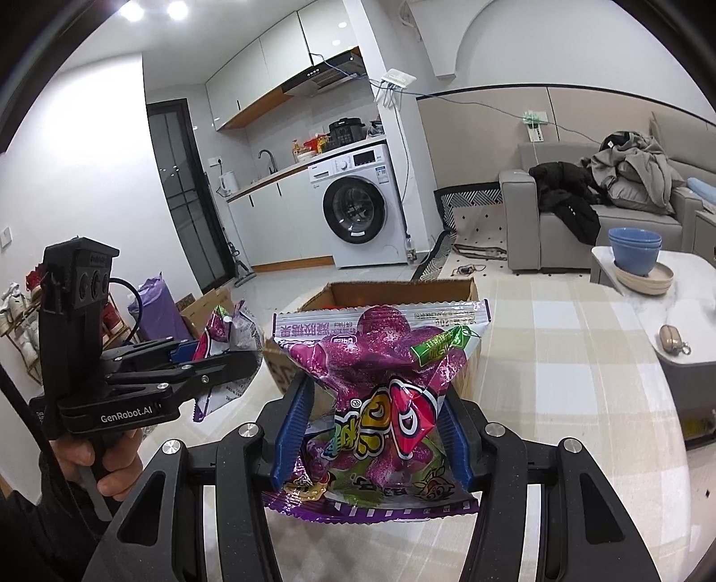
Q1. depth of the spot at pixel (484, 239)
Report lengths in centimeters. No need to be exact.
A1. 224

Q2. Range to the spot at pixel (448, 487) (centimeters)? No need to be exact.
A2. 8

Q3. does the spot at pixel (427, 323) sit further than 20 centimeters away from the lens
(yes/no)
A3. no

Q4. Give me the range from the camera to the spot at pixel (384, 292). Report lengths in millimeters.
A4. 388

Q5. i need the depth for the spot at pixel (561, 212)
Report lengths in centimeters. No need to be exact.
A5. 121

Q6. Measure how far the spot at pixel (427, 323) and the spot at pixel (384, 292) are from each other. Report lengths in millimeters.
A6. 287

